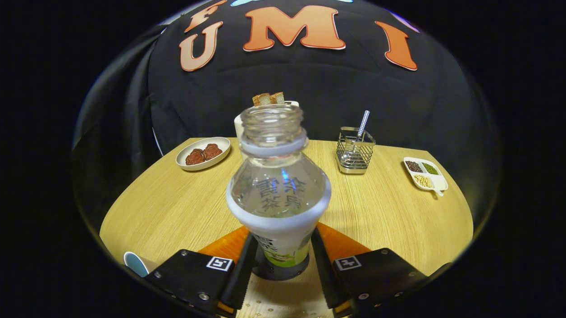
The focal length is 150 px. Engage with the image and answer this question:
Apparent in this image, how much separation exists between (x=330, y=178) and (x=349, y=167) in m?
0.05

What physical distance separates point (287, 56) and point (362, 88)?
277 millimetres

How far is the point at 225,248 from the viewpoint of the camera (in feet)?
0.28

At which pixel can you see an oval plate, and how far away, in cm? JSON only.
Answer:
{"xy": [181, 155], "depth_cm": 41.5}

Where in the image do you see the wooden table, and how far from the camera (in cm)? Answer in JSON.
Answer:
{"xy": [174, 207], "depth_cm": 23.4}

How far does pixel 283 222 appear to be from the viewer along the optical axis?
69 mm

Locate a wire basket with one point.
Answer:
[353,154]

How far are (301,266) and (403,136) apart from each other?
1.931 ft

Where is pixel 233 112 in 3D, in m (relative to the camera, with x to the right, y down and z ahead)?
(-0.209, -0.226, 0.569)

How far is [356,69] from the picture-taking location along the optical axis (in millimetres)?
347

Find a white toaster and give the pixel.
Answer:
(238,125)

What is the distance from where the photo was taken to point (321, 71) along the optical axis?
386 mm

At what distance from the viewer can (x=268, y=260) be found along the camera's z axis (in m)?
0.14

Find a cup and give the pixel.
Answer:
[135,263]

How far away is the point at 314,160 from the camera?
1.278ft

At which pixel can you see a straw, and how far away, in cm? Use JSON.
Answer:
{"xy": [362, 125], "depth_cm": 32.4}

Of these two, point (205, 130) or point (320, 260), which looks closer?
point (320, 260)

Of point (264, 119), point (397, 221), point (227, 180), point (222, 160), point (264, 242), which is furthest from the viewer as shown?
point (222, 160)

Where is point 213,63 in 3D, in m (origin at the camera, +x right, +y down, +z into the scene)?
(-0.292, -0.463, 0.441)

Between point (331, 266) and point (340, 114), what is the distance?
49.8cm

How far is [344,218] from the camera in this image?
0.21 metres

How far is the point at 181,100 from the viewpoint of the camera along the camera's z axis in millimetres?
594

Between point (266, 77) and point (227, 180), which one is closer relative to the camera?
point (227, 180)
